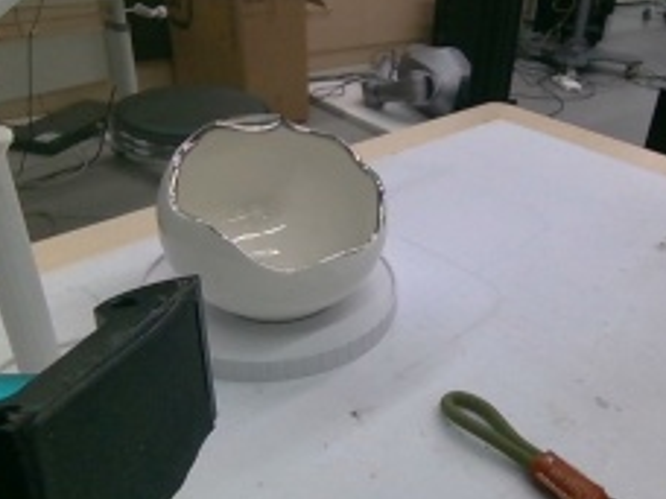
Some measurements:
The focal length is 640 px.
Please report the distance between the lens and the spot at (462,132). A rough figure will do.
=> Somewhere near 743 mm.
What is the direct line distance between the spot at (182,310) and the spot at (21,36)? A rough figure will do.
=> Estimated: 2119 mm.
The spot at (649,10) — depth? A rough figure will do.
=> 4333 mm or so.
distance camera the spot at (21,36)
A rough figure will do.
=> The camera is 1940 mm from the spot at (21,36).
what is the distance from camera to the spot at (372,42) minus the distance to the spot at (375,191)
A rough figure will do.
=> It's 2969 mm farther away.
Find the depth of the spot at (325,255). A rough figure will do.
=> It's about 424 mm away.
